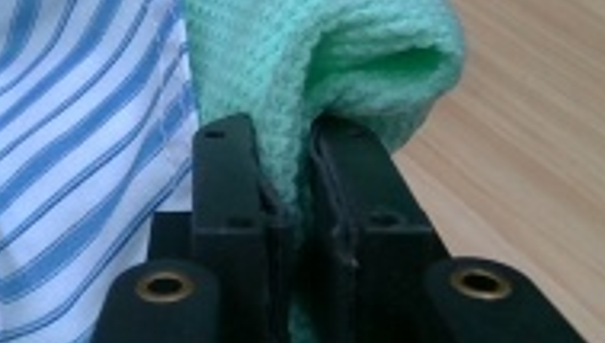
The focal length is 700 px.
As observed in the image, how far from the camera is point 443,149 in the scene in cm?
36.3

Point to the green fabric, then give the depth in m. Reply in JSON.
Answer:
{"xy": [328, 14], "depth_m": 0.095}

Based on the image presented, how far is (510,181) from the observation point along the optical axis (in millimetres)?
354

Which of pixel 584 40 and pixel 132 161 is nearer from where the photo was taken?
pixel 132 161

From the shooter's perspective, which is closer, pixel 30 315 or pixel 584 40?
pixel 30 315

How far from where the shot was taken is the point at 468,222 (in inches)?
13.30

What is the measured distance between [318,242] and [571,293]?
26.0 cm

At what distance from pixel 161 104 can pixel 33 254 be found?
0.034 meters

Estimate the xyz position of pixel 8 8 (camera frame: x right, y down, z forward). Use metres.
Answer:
(-0.063, -0.035, 0.141)

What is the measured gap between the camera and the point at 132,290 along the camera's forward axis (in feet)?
0.220

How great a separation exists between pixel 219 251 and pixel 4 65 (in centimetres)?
9.4

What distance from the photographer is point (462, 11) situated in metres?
0.430

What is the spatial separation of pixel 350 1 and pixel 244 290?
0.141ft

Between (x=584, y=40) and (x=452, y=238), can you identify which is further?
(x=584, y=40)

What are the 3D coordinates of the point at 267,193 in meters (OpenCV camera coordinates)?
(-0.005, 0.003, 0.087)

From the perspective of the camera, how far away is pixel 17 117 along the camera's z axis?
5.16 inches

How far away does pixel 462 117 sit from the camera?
0.377 m

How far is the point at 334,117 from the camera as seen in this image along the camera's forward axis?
103 mm

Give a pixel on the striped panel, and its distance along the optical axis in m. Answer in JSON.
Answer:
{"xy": [8, 43], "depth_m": 0.143}
